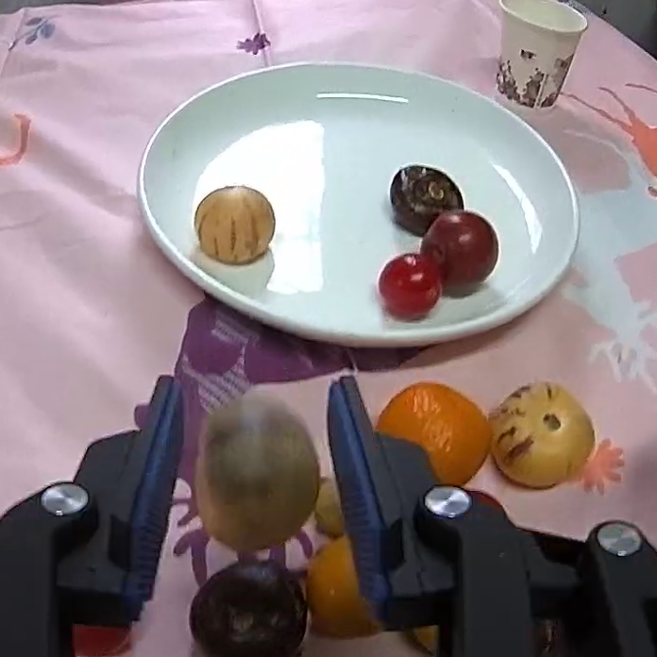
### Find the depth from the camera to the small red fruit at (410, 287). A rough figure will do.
The camera sees the small red fruit at (410, 287) at a depth of 0.26 m.

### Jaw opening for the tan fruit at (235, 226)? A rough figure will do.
The width across the tan fruit at (235, 226) works out to 0.04 m.

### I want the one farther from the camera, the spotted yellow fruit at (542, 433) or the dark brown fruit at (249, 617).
Of the two, the spotted yellow fruit at (542, 433) and the dark brown fruit at (249, 617), the farther is the spotted yellow fruit.

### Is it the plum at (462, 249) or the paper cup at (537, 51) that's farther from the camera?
Comparing the plum at (462, 249) with the paper cup at (537, 51), the object at greater depth is the paper cup.

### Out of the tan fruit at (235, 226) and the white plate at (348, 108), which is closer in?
When the tan fruit at (235, 226) and the white plate at (348, 108) are compared by distance to the camera, the closer is the tan fruit.

